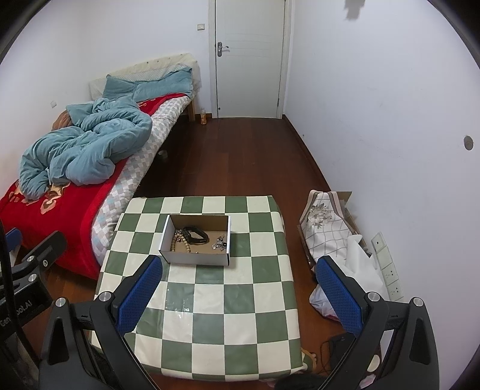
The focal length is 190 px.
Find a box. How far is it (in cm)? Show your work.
Pixel: (215, 226)
Opposite edges: (194, 264), (195, 214)
Size in pixels = √((195 − 194)² + (264 − 214)²) = 50 px
Physical size ≈ 14.0 cm
Depth = focal length × physical size ÷ size in pixels = 190 × 14.0 ÷ 50 = 53.2 cm
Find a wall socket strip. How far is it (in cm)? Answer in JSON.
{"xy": [384, 264], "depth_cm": 64.3}
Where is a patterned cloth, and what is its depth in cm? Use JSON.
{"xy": [210, 322], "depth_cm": 37.6}
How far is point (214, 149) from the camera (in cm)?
174.4
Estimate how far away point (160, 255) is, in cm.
49.6
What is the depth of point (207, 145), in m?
1.799
